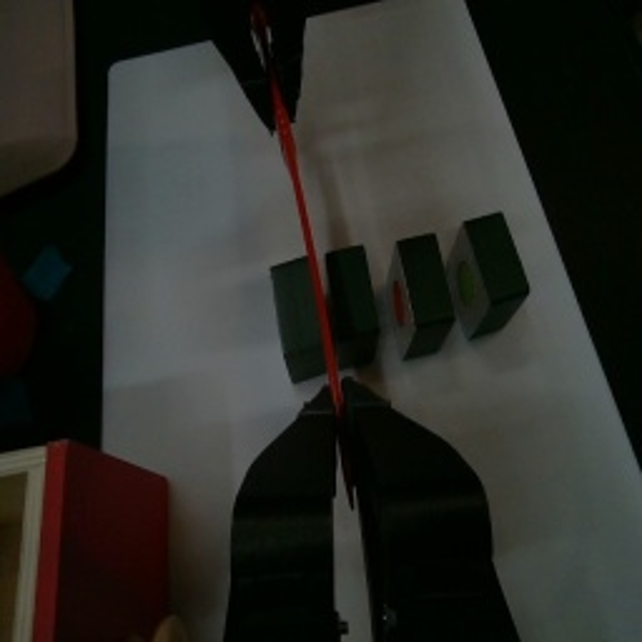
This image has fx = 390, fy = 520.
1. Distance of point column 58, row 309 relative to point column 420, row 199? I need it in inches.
8.4
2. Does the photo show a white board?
yes
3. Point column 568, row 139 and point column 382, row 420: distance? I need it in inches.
8.5
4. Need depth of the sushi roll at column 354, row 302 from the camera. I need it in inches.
6.7
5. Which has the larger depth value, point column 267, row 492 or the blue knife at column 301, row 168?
not in this picture
